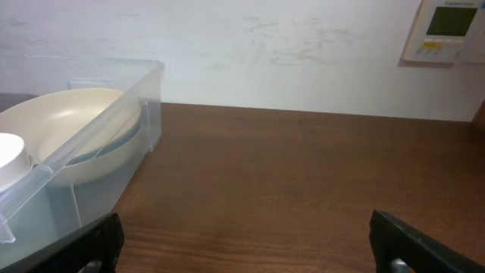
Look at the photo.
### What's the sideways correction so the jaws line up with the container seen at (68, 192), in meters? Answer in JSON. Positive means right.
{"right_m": -0.155}

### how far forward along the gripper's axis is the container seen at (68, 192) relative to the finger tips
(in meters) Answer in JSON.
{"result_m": 0.105}

